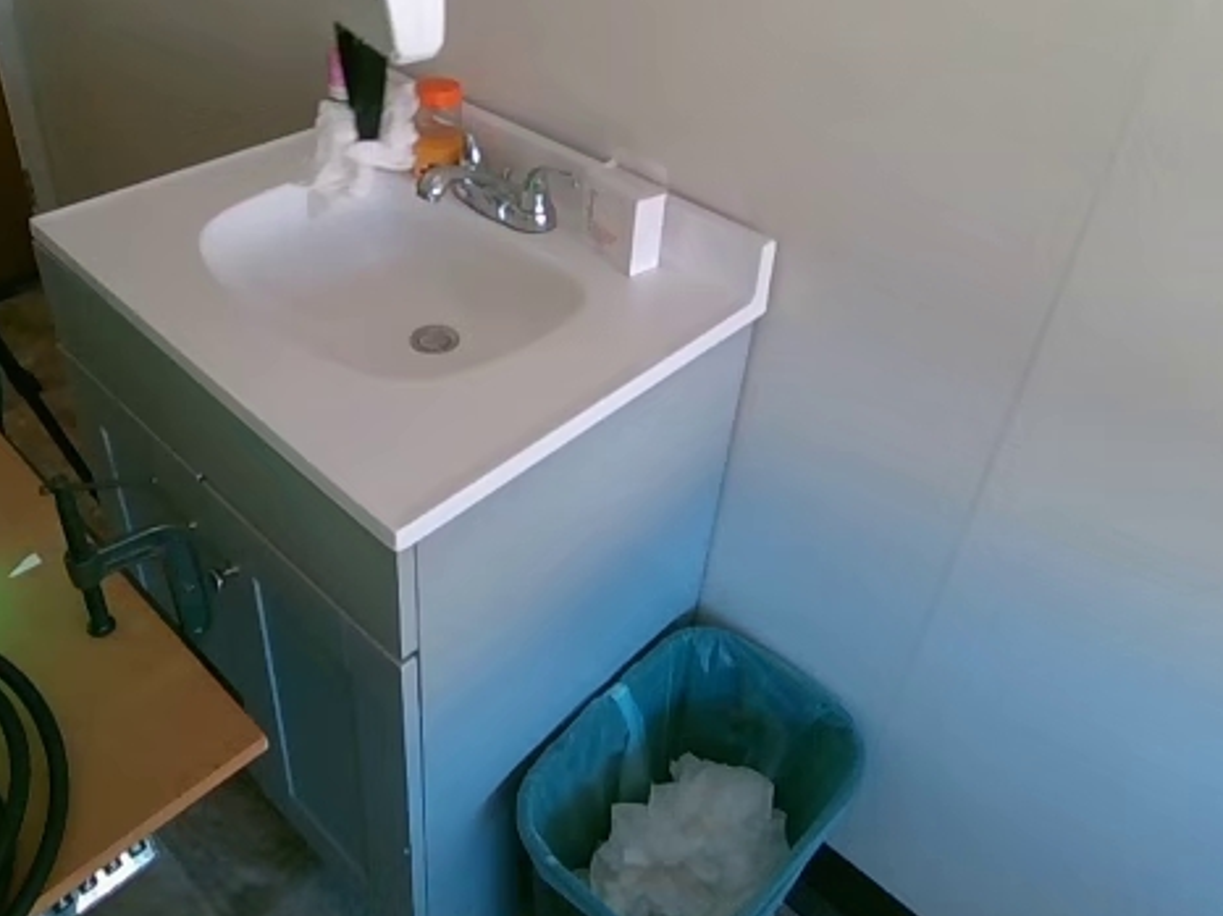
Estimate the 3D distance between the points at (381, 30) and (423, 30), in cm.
3.1
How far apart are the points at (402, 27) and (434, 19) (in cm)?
2.5
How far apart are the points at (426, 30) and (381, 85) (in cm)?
11.0
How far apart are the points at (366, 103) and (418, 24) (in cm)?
12.4
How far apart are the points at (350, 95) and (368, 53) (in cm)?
4.8
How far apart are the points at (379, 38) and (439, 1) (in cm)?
5.2
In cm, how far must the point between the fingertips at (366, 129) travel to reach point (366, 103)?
3.1
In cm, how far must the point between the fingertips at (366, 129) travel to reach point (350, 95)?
3.2
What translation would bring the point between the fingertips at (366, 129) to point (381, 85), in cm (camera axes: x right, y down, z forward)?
1.7, -3.0, -3.0
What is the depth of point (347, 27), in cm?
79.1
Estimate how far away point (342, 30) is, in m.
0.801
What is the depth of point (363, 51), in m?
0.786
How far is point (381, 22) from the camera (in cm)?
72.0
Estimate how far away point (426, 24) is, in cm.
71.4
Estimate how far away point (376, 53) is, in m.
0.794
